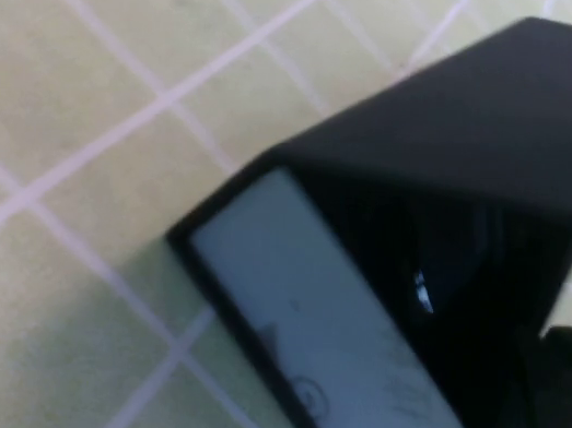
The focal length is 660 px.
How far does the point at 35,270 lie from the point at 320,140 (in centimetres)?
5.4

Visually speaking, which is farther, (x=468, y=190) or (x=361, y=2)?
(x=361, y=2)

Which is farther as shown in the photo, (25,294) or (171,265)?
(171,265)

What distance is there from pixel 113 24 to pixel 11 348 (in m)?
0.081

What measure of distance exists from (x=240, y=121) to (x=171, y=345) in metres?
0.065

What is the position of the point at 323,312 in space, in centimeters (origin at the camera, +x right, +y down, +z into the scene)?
(0.7, 1.8, 11.9)

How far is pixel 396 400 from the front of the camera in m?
0.118

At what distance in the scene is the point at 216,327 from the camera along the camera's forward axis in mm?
132

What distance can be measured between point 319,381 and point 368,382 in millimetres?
11

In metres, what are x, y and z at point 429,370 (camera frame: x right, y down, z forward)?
(0.024, 0.027, 0.112)

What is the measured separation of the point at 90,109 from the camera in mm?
138

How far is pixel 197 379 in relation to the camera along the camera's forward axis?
0.405ft

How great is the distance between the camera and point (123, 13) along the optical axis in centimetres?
15.7

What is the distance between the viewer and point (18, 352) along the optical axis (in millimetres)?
106

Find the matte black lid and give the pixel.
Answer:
[508, 121]

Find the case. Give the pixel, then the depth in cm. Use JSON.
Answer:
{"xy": [320, 341], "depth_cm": 12.2}

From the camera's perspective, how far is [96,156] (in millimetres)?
133

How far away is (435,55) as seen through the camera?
0.834 ft

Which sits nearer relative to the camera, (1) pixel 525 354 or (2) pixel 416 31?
(1) pixel 525 354
